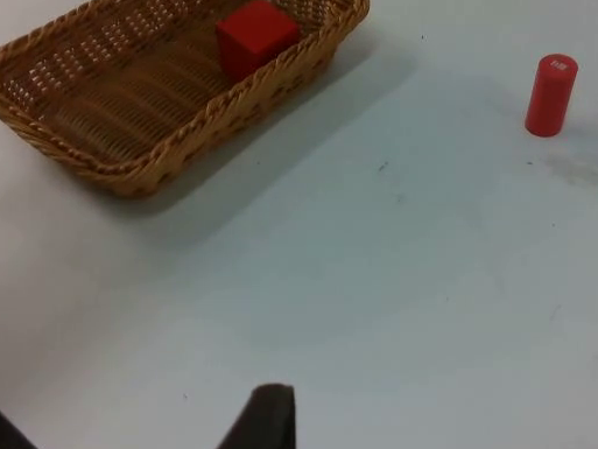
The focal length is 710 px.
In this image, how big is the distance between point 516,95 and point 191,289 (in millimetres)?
325

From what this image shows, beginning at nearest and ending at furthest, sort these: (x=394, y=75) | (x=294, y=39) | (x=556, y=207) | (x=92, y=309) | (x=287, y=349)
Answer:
(x=287, y=349)
(x=92, y=309)
(x=556, y=207)
(x=294, y=39)
(x=394, y=75)

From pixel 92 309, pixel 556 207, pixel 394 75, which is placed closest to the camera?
pixel 92 309

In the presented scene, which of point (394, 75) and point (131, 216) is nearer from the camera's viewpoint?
point (131, 216)

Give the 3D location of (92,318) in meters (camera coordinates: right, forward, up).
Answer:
(-0.138, 0.480, -0.063)

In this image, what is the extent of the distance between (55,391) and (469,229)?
0.298m

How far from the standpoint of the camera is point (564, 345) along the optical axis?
0.440 m

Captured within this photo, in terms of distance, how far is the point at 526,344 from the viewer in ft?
1.454

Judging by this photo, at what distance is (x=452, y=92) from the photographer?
0.614 m

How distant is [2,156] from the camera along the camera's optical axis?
594 mm

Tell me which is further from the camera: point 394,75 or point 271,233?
point 394,75

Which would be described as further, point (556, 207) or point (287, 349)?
point (556, 207)

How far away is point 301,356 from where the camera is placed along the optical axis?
17.68 inches

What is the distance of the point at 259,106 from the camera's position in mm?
582

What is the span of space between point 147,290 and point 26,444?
122 mm

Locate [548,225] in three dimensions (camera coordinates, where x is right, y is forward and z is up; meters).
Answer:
(0.180, 0.508, -0.001)

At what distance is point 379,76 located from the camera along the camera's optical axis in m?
0.637

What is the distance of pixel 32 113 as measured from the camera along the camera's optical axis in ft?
1.973

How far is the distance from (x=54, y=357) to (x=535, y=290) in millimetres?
317

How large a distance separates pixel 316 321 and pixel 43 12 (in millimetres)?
470

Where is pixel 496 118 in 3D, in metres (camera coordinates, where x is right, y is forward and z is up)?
(0.164, 0.589, 0.088)

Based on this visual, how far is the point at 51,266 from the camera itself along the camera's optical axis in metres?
0.514

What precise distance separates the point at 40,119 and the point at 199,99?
0.132 metres
